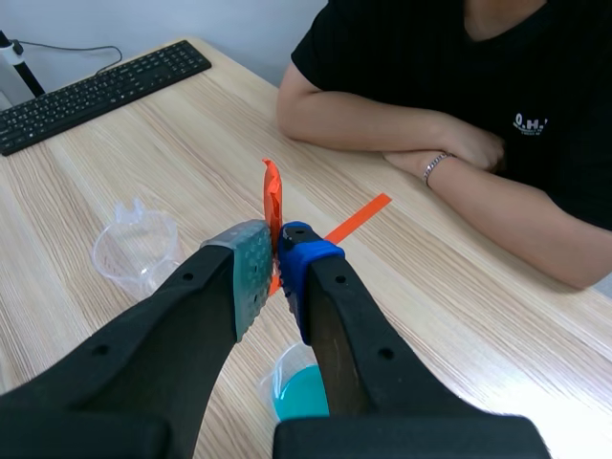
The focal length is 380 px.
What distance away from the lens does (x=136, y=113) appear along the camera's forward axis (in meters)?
0.703

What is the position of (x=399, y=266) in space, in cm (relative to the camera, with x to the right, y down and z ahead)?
(11.3, 5.0, 48.2)

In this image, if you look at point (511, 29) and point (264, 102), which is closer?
point (511, 29)

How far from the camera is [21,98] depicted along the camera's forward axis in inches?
40.20

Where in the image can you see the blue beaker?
(297,390)

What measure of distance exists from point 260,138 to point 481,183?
1.182ft

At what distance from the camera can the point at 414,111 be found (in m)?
0.541

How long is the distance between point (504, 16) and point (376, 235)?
0.299 m

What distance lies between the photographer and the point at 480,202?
0.481m

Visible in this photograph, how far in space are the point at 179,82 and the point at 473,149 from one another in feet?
1.904

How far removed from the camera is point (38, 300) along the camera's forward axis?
47.3 cm

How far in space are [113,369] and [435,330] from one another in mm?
421

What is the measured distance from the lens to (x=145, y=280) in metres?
0.405

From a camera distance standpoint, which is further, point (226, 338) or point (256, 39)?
point (256, 39)

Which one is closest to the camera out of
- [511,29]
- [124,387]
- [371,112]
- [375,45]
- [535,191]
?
[124,387]

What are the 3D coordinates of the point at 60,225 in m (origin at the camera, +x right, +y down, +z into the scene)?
(-0.370, -0.004, 0.546)

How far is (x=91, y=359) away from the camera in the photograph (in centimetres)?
6.2

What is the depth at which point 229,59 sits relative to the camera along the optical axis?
0.800m
